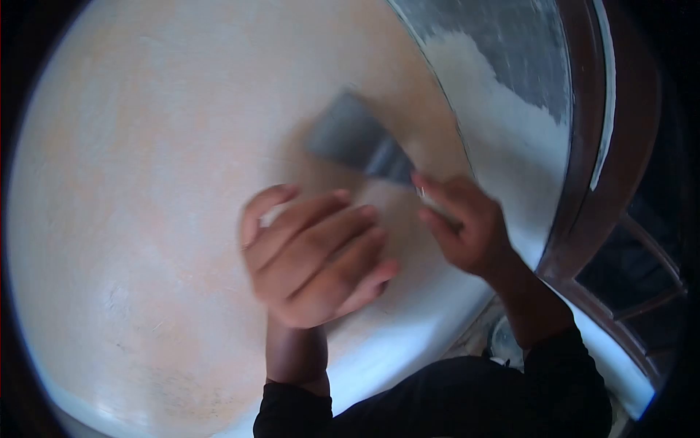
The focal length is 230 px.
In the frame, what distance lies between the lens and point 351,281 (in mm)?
125

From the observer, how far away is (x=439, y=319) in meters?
0.678

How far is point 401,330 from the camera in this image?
0.542 m

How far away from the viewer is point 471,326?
1160mm

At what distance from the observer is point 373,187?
0.909 ft

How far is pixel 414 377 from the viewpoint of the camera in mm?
409

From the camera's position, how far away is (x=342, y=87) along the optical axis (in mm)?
192

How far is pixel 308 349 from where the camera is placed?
10.34 inches

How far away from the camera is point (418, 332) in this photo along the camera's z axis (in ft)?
2.068
